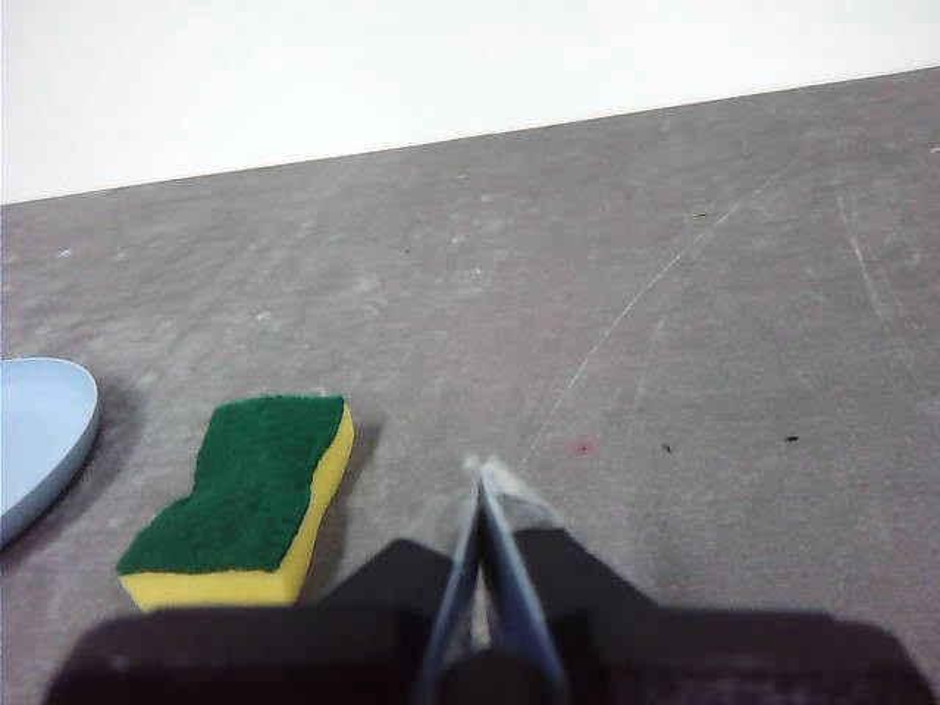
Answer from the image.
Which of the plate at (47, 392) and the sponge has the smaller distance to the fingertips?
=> sponge
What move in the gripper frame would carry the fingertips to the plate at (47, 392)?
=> 0.259 m to the left, 0.095 m down, 0.247 m forward
